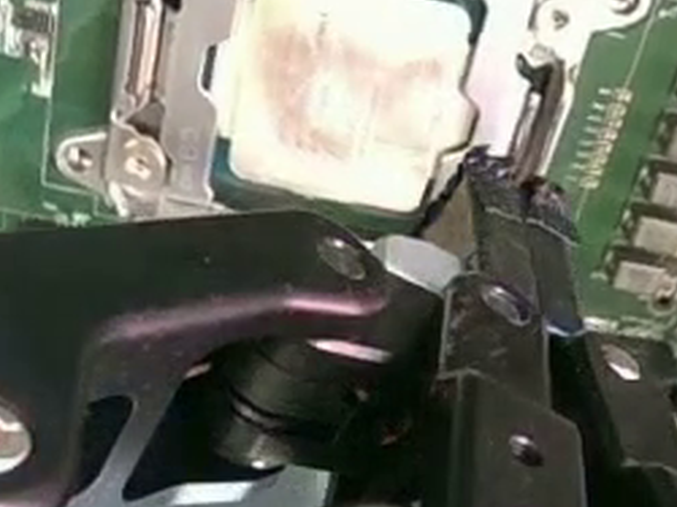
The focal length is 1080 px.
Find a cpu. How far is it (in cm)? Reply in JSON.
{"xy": [345, 98], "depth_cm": 19.8}
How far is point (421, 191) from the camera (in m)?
0.210
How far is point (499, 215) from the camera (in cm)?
15.0
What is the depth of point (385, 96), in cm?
19.9
